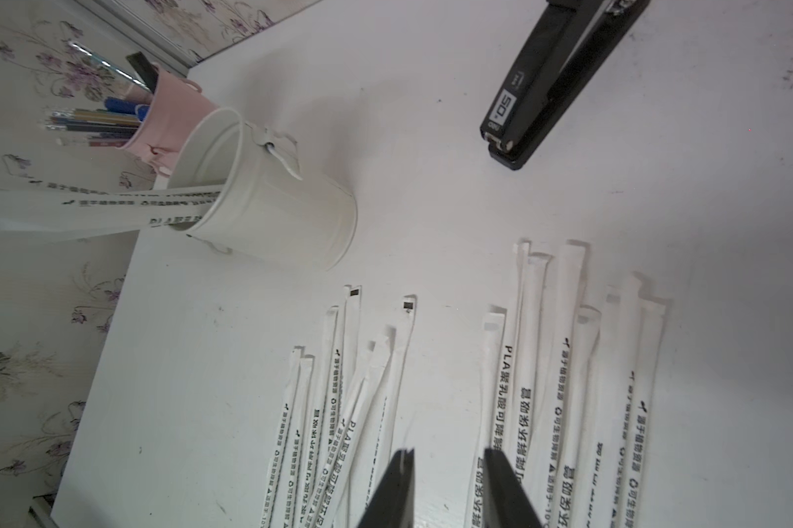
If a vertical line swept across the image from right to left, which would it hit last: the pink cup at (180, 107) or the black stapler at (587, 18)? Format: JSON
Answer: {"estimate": "the pink cup"}
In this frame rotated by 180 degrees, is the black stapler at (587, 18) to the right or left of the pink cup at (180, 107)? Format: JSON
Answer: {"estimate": "left"}
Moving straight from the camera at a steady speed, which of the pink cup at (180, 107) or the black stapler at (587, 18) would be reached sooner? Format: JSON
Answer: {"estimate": "the black stapler"}
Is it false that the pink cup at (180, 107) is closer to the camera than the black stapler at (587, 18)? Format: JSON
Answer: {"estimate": "yes"}
